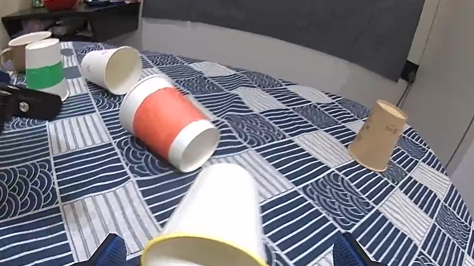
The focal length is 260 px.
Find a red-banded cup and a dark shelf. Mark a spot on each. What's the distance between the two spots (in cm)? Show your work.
Red-banded cup: at (169, 124), depth ≈ 23.7 cm
Dark shelf: at (73, 15), depth ≈ 76.6 cm
Offset across the image ≈ 75.1 cm
Depth offset = 76.6 - 23.7 = 52.9 cm
Total distance = sqrt(offset across the image^2 + depth offset^2) = sqrt(75.1^2 + 52.9^2) = 91.9 cm
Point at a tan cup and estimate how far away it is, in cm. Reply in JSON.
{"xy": [377, 135], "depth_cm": 31.5}
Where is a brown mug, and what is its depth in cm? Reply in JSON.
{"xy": [22, 49], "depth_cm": 35.7}
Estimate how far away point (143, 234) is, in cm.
19.6
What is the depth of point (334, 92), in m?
1.026
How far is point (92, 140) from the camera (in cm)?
27.7
